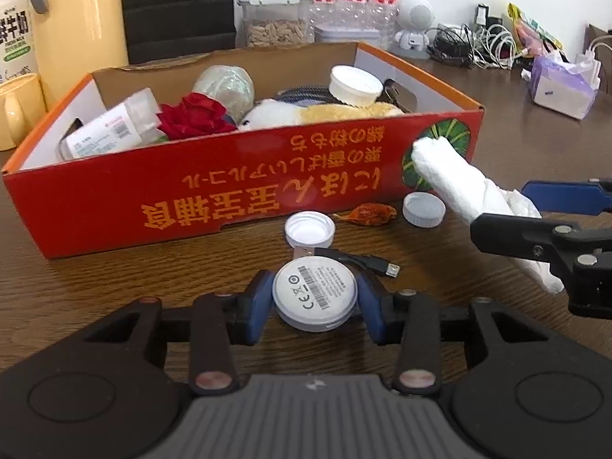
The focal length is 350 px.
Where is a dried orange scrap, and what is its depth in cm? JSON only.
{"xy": [371, 215], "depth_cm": 22.3}
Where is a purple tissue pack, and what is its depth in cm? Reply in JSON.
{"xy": [562, 86], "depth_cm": 43.5}
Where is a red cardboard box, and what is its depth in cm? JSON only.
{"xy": [235, 180], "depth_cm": 19.4}
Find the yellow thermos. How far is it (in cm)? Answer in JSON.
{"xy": [77, 7], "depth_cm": 30.6}
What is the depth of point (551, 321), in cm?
16.0
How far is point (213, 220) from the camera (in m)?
0.207
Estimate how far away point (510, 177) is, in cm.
28.6
